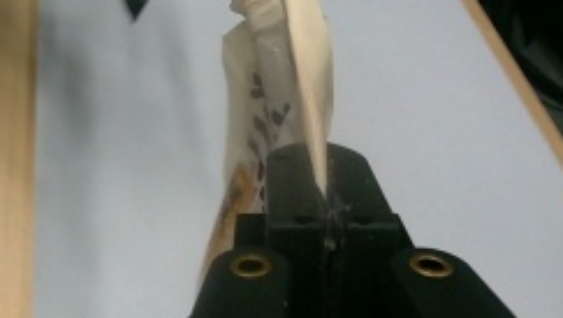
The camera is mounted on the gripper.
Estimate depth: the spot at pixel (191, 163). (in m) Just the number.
0.409
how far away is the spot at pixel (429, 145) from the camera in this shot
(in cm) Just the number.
49.0
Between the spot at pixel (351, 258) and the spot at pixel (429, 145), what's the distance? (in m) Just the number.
0.430
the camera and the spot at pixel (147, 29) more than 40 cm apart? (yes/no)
yes
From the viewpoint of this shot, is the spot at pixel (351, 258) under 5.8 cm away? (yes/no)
no
